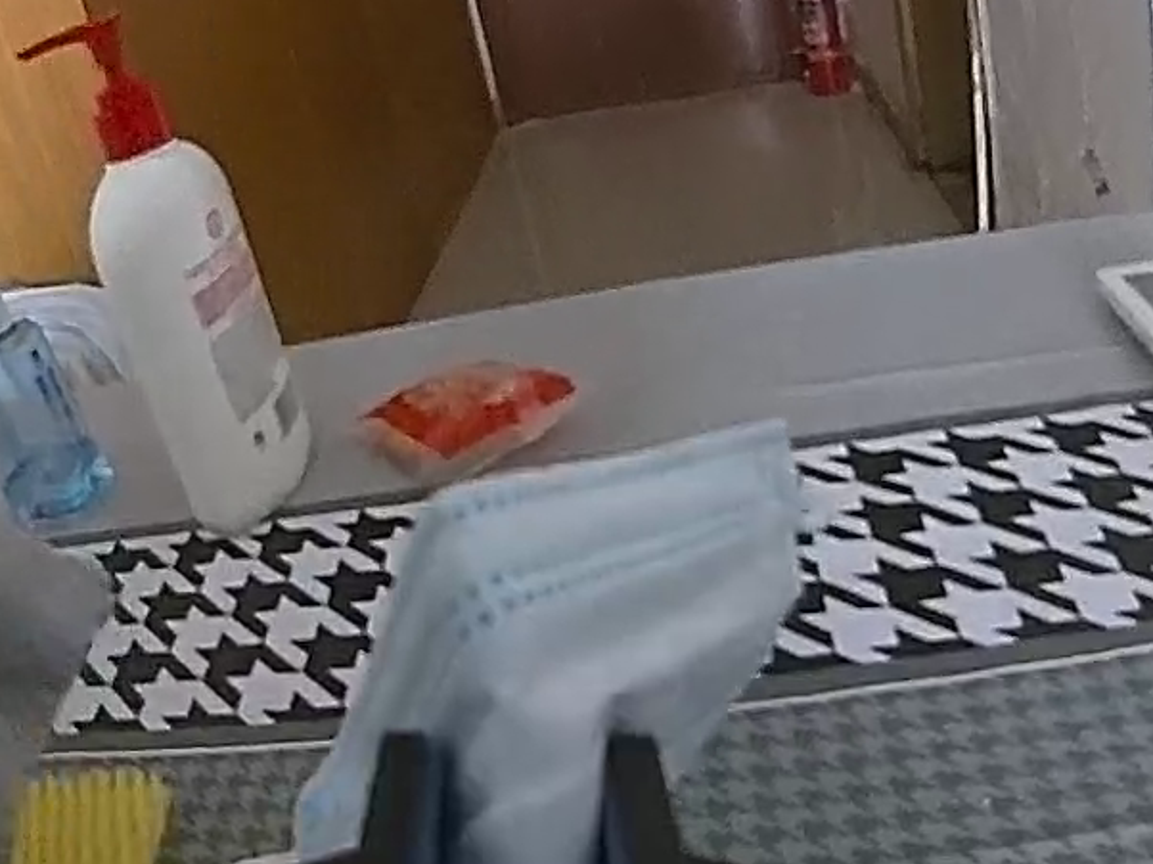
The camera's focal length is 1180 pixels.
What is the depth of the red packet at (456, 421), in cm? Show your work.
Actual size ≈ 7.9 cm
Opposite edges: (379, 455), (565, 375)
Size in the image = √((565 - 379)² + (455 - 375)²) = 202 px
Distance = focal length · actual size / size in the image = 1180 · 7.9 / 202 = 46.1 cm
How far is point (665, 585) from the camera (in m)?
0.116
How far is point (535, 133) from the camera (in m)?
3.727
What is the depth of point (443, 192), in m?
3.059
